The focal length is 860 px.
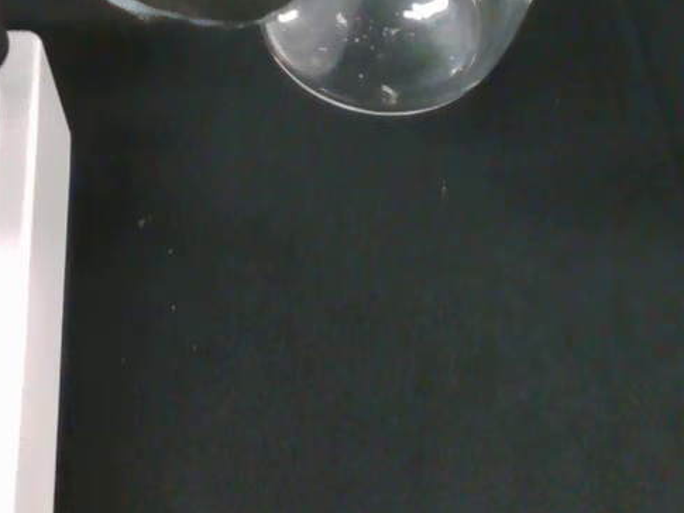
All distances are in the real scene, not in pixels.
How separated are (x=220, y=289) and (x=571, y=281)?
4.55 inches

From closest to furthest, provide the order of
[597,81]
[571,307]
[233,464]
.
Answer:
1. [233,464]
2. [571,307]
3. [597,81]

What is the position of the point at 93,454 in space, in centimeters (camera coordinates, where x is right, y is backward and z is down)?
(-7.1, -24.3, 5.7)

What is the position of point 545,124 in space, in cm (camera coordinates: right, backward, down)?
(7.3, -31.5, -4.7)

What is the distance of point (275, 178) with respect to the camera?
0.29 m

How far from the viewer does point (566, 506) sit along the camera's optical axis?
257mm

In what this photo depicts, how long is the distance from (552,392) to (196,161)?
0.451 feet

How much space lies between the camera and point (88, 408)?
24.8 cm

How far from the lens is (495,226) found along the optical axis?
0.29 meters

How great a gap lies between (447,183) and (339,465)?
0.10m

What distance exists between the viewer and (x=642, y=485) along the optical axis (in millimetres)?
263

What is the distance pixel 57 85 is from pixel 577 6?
198 mm

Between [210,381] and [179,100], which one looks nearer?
[210,381]

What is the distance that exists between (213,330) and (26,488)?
80 mm

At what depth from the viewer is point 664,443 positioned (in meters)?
0.27

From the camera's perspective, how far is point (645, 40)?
33.9cm

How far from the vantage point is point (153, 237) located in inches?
10.80

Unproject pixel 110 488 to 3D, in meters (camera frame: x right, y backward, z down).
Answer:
(-0.065, -0.240, 0.065)

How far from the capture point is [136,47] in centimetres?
30.5

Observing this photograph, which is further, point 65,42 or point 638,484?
point 65,42

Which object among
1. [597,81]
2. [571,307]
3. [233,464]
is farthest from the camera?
[597,81]

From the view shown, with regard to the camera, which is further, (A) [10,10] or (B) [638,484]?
(A) [10,10]

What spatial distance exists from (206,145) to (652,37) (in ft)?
0.58
